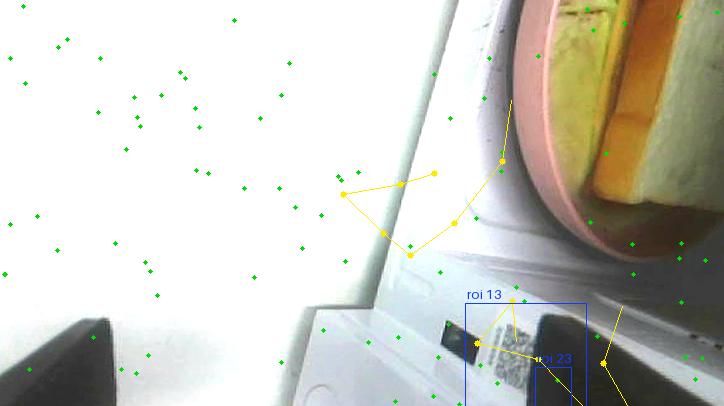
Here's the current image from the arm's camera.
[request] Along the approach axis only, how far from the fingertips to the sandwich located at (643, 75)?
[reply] 7 inches
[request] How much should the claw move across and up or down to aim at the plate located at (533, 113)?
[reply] right 4 inches, up 0 inches
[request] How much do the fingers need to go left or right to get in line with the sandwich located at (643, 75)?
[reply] right 6 inches
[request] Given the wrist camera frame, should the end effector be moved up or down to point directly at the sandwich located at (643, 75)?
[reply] up
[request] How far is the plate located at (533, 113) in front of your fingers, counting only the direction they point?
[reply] 7 inches
